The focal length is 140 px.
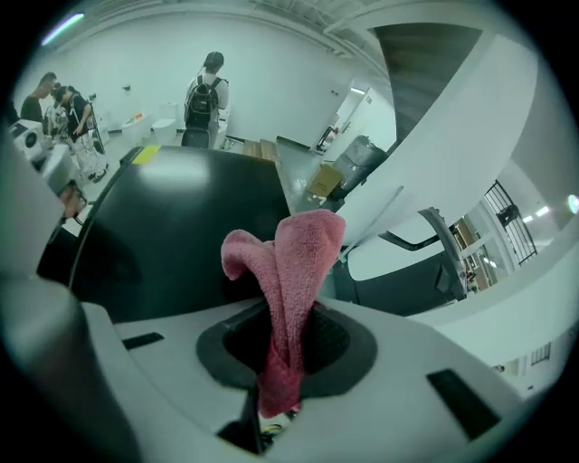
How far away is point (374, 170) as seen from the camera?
1895 millimetres

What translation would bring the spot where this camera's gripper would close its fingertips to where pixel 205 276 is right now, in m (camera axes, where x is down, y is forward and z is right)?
(0.011, 0.055, -0.103)

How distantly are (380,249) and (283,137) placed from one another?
3318 millimetres

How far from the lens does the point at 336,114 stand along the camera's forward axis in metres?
2.70

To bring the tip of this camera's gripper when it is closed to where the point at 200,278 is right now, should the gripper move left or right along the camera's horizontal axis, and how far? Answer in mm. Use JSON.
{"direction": "left", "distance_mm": 109}

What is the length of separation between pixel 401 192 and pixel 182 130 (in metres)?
4.01

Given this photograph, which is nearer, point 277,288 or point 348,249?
point 277,288

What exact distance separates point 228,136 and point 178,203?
352.1 cm

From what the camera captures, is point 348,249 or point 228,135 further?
point 228,135

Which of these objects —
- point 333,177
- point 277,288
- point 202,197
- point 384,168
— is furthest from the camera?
point 333,177

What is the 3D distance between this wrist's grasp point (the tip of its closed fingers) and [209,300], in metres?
0.11

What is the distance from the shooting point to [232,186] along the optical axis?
0.861 ft

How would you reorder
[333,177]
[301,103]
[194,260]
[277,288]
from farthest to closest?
[301,103]
[333,177]
[194,260]
[277,288]

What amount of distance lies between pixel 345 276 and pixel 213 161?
1385 mm

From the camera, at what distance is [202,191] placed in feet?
0.74

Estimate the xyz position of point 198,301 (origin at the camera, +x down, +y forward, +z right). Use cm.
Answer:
(9.2, 14.2, -11.2)

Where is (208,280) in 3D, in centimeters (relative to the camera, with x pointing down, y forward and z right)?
(7.0, 16.0, -10.6)

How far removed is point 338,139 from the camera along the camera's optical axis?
299.7 cm

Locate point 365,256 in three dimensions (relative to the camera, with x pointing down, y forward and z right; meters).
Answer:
(0.255, 1.136, 0.705)

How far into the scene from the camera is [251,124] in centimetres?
261.5

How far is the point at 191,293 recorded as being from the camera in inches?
5.62

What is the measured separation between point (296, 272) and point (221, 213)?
187 mm

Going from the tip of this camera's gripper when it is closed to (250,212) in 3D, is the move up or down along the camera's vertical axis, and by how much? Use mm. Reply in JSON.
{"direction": "up", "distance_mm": 84}

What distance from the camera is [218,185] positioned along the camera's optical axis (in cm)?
24.9

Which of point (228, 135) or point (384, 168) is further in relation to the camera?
point (228, 135)

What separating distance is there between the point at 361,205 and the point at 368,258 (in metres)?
0.48

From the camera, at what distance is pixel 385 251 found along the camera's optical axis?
38.05 inches
